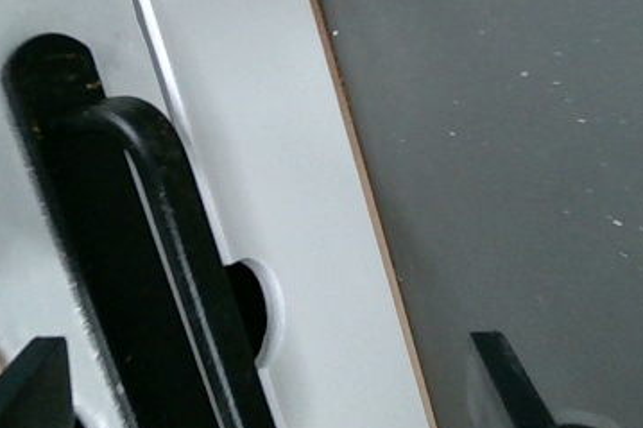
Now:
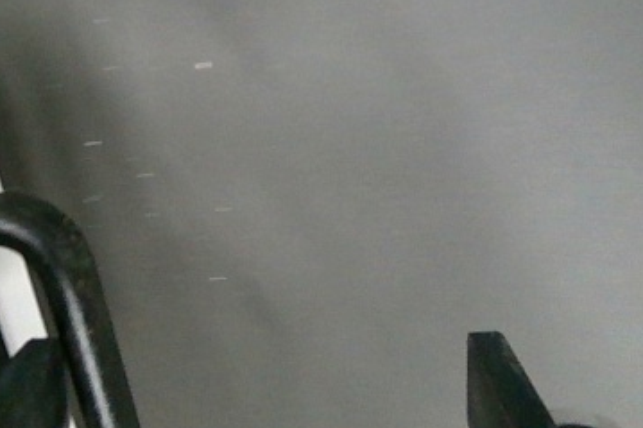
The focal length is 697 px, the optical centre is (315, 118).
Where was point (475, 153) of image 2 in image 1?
out of view
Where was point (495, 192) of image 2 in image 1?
out of view
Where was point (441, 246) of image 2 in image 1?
out of view
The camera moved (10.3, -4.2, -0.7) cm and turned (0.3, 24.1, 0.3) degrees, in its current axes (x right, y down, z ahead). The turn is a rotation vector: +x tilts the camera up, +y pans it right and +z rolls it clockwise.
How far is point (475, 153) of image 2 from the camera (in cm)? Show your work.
Same point in image 1: out of view, so can't triangulate
Depth by eye ≈ 27.6 cm
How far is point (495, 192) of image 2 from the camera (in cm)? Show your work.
Same point in image 1: out of view, so can't triangulate
Depth by eye ≈ 28.0 cm
